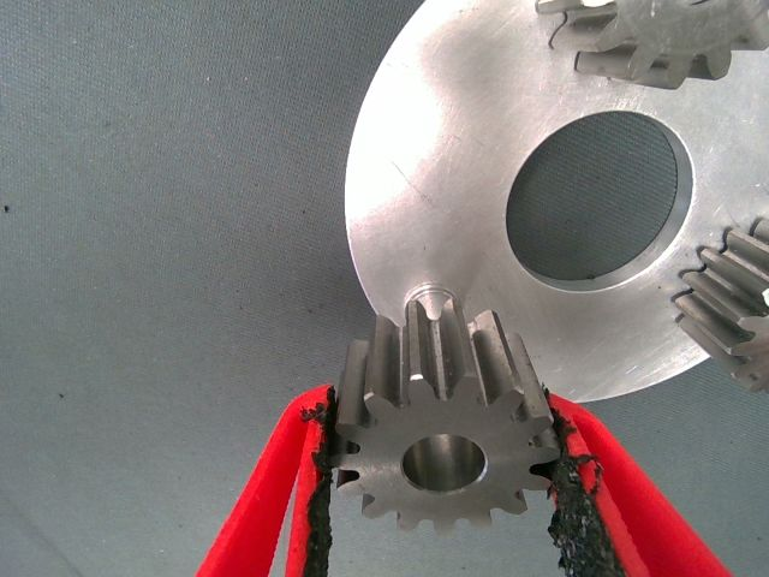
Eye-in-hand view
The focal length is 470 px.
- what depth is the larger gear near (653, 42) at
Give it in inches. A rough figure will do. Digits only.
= 3
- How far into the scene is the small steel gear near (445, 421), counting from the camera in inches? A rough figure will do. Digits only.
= 3
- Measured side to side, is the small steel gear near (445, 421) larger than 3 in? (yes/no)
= No.
